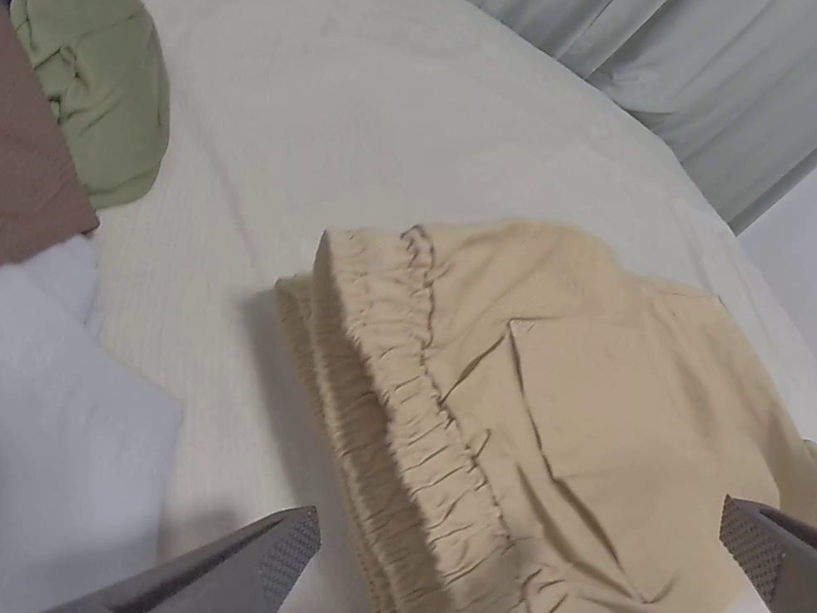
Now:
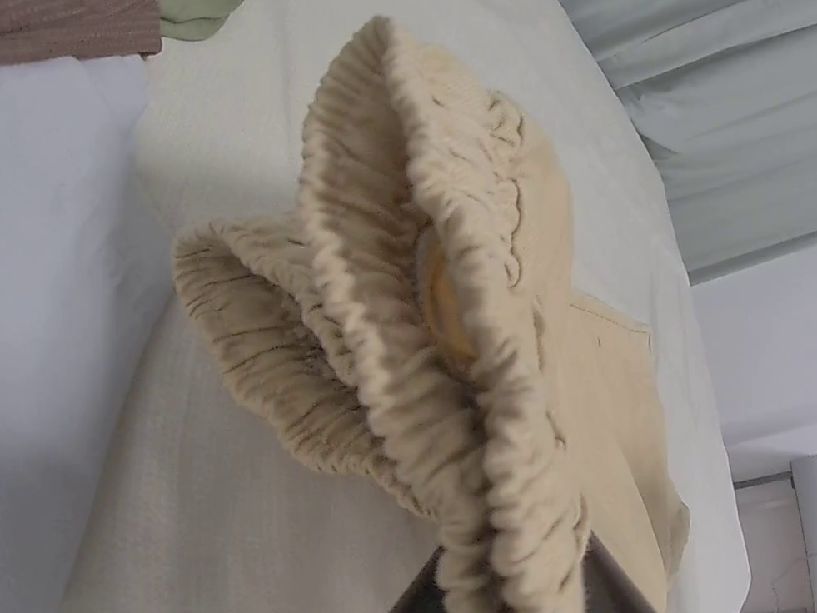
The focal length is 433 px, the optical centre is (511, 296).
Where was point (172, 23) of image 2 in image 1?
[106, 193]
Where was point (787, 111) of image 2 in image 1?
[756, 29]
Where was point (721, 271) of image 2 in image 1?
[760, 209]
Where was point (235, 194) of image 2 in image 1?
[212, 327]
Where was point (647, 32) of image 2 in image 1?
[592, 12]
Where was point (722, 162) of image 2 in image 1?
[717, 104]
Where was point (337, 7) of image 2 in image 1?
[265, 114]
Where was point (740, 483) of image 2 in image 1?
out of view
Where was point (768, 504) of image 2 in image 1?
out of view
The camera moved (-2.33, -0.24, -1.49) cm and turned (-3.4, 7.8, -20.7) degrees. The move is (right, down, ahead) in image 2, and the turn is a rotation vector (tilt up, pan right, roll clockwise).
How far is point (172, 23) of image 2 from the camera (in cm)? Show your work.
Match in image 1: (106, 193)
Lens distortion: too large to triangulate
Depth by eye ≈ 11.8 cm
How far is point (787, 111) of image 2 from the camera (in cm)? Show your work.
Match in image 1: (756, 29)
Lens distortion: too large to triangulate
Depth by eye ≈ 129.3 cm
